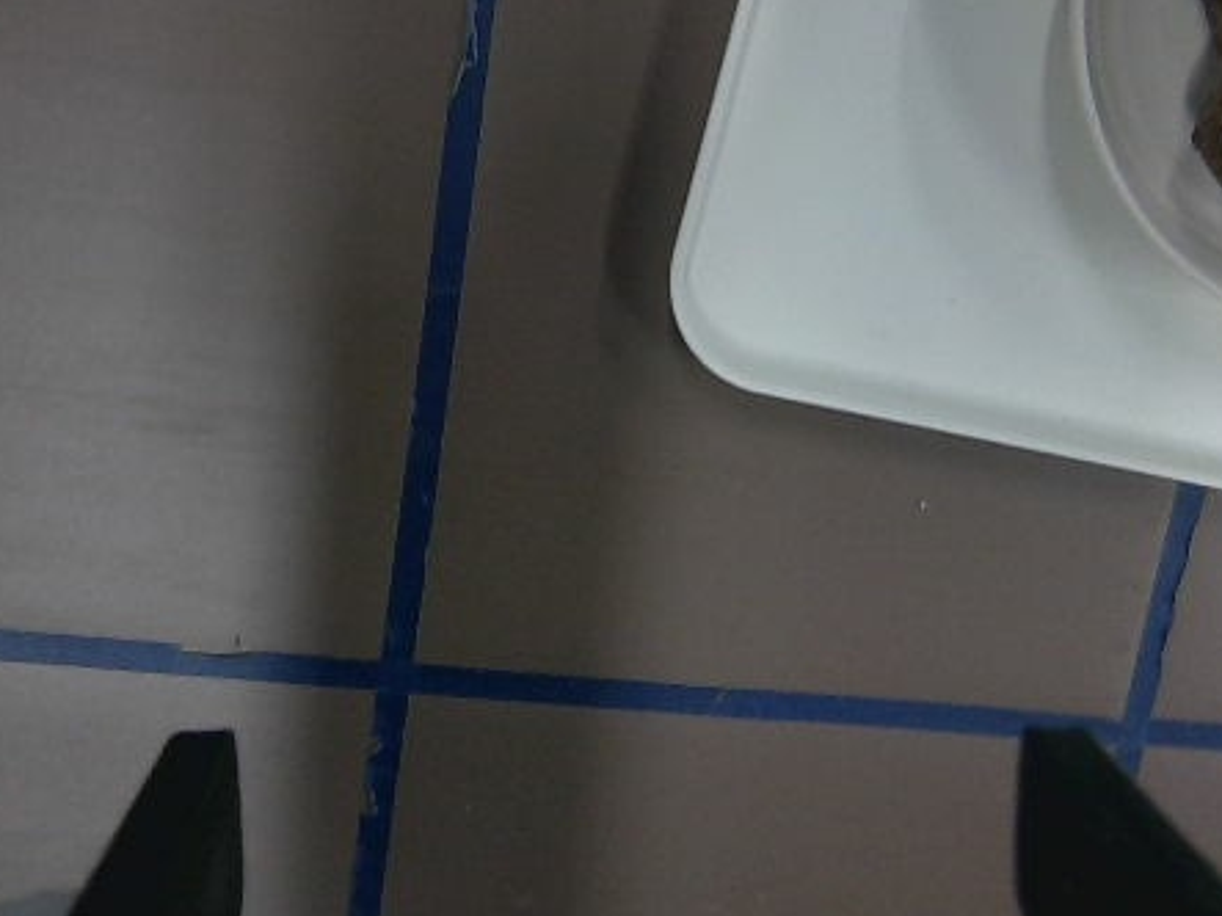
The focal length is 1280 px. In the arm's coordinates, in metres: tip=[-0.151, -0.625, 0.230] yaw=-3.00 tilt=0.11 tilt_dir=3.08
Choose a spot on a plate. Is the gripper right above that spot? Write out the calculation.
Plate: at (1146, 62)
Where the gripper would land: (485, 390)
Offset right in the image ~ 0.196 m
Offset up in the image ~ 0.094 m
Image right, in the arm's axes = (cos(yaw), sin(yaw)) = (cos(-3.00), sin(-3.00)) = (-0.990, -0.141)
Image up, in the arm's axes = (-sin(yaw), cos(yaw)) = (0.141, -0.990)
Move = offset right * image right + offset up * image up = 0.196 * (-0.990, -0.141) + 0.094 * (0.141, -0.990) = (-0.181, -0.121) m
Goal = tip + move = (-0.151, -0.625) + (-0.181, -0.121) = (-0.332, -0.746) m
Length of the move = sqrt((-0.181)**2 + (-0.121)**2) = 0.218 m
Lined up (within 0.02 m)? 0.218 >= 0.02, so no
